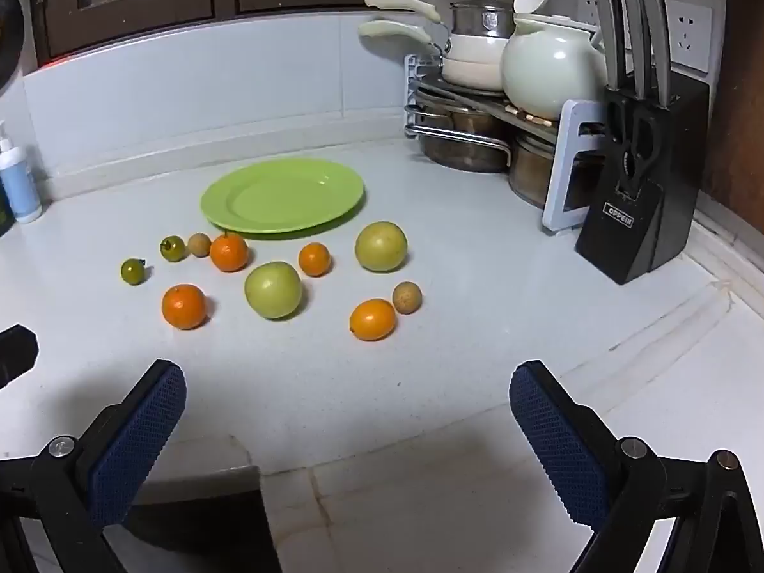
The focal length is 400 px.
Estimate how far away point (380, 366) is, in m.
0.30
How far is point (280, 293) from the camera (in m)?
0.32
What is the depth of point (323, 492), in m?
0.21
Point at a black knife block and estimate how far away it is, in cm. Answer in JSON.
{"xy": [628, 236], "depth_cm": 34.1}
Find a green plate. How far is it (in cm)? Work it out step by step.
Position in the image: (291, 193)
Edges: (201, 204), (363, 186)
Apparent span = sqrt((363 - 201)^2 + (204 - 186)^2) = 163 px
Real span ≈ 21.9 cm
Distance = focal length * real span / apparent span = 400 * 21.9 / 163 = 53.7 cm
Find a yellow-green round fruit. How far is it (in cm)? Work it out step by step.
Position in the image: (380, 247)
Edges: (355, 246), (406, 246)
Apparent span = 406 - 355 = 51 px
Real span ≈ 5.0 cm
Distance = focal length * real span / apparent span = 400 * 5.0 / 51 = 39.2 cm
